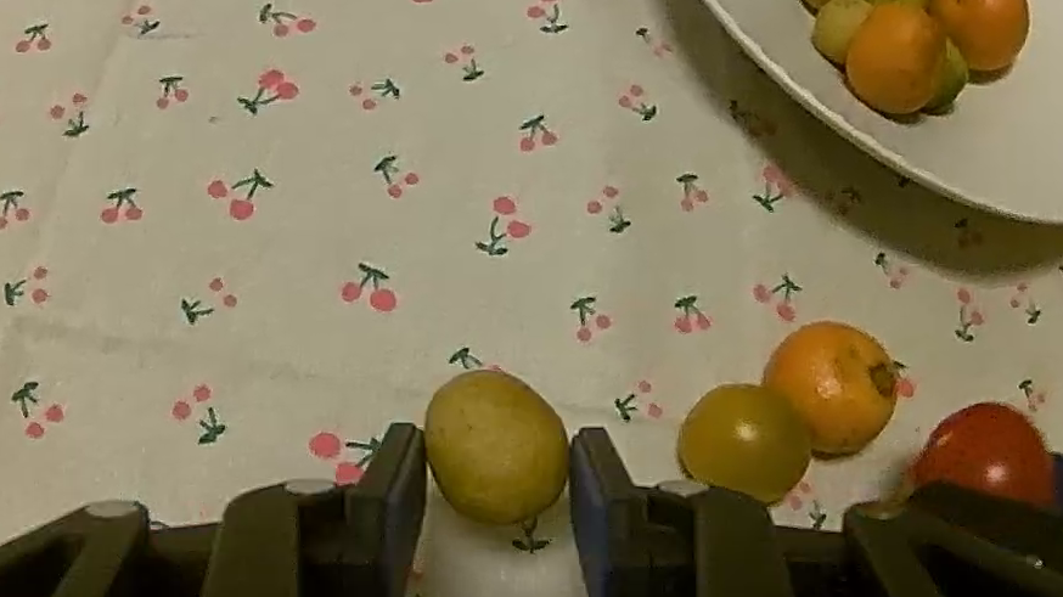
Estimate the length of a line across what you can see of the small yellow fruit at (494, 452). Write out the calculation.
True size ~ 2.6 cm
Edges: (469, 521), (521, 379)
Size in pixels = sqrt((521 - 469)**2 + (521 - 379)**2) = 151 px
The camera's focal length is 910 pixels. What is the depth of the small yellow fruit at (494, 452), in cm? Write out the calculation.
Depth = focal length * true size / size in pixels = 910 * 2.6 / 151 = 15.7 cm
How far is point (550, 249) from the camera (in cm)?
24.7
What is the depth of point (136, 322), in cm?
20.9
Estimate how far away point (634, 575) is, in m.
0.104
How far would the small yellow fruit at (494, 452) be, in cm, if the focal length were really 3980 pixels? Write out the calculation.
Depth = focal length * true size / size in pixels = 3980 * 2.6 / 151 = 68.5 cm
